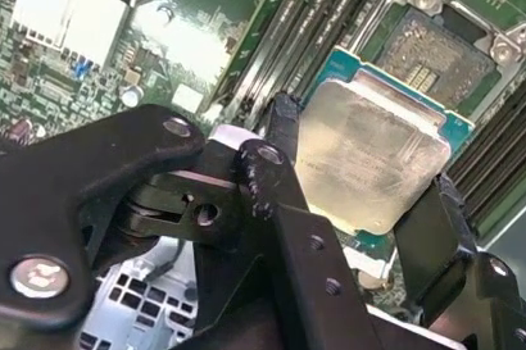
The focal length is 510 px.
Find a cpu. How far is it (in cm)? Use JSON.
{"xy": [376, 150], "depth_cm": 14.1}
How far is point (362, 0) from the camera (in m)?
0.230
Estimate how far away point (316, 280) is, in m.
0.077
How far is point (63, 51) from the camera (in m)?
0.247
